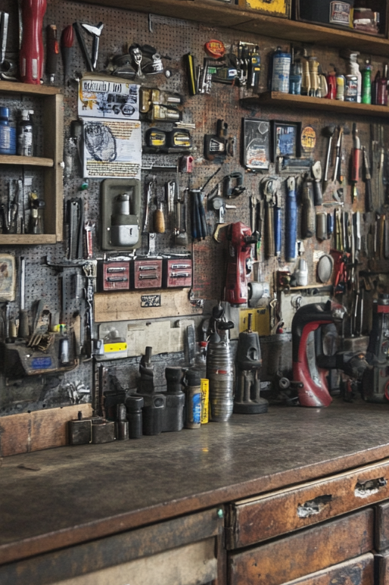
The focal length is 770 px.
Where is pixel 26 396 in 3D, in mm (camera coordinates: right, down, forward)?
(-528, 326, 2413)

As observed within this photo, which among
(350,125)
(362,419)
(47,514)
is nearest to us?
(47,514)

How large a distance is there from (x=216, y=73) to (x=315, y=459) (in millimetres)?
1460

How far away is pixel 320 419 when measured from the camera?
9.06 ft

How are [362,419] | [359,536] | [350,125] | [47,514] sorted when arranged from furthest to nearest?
[350,125] → [362,419] → [359,536] → [47,514]

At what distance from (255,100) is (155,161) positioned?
1.65 ft

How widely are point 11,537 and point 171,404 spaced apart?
3.43ft

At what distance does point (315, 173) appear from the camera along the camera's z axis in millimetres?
3239

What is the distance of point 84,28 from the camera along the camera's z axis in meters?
2.49

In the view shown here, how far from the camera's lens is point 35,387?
8.01 ft

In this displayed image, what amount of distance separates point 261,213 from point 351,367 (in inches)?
27.5

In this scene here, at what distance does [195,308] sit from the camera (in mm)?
2885

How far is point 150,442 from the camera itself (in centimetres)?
245

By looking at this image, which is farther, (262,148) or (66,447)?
(262,148)

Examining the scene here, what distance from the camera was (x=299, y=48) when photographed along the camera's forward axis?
3.12m

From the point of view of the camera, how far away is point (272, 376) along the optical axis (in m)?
3.13

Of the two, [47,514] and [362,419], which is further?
[362,419]

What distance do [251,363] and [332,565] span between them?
2.73ft

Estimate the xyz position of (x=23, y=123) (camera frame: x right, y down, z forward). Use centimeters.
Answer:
(-52, -52, 236)

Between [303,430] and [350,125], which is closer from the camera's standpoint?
[303,430]

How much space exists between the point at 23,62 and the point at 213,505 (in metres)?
1.39

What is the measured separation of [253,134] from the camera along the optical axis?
3010 mm

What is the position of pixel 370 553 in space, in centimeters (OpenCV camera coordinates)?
(52, 77, 232)
